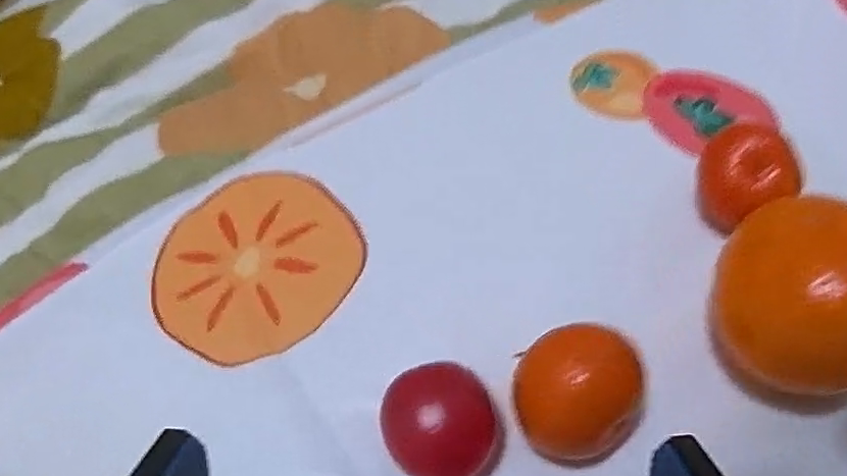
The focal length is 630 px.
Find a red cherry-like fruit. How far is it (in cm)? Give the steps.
Location: (440, 423)
Edge pixels: (390, 453), (494, 401)
Span in the image = √((494 − 390)² + (453 − 401)²) = 116 px
Real span ≈ 3.0 cm
Distance from the camera = focal length × real span / span in the image = 630 × 3.0 / 116 = 16.3 cm
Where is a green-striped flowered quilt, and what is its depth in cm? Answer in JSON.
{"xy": [26, 75], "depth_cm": 61.5}
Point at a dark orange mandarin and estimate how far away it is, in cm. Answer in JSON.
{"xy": [746, 174], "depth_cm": 18.6}
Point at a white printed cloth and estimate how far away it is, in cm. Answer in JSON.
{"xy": [487, 216], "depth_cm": 22.3}
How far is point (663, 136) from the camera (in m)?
0.237
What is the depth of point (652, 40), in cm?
27.6
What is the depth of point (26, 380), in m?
0.204
